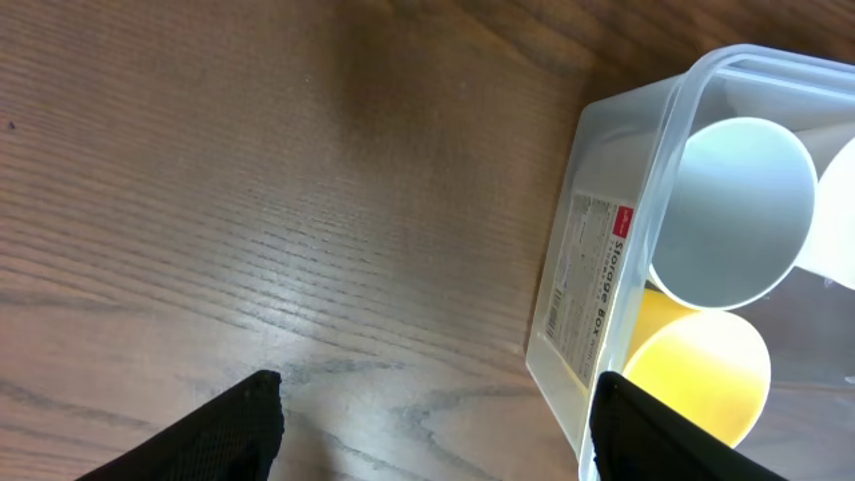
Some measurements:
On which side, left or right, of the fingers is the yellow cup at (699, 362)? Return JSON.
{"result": "right"}

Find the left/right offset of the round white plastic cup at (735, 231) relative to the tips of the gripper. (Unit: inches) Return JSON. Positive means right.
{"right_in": 6}

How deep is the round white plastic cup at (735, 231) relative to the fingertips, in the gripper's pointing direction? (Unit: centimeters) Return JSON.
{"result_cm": 11}

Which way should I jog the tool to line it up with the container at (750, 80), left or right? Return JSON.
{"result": "right"}

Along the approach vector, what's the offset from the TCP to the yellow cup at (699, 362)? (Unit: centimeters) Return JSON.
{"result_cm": 8}

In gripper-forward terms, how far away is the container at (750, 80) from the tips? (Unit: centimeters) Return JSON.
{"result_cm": 9}

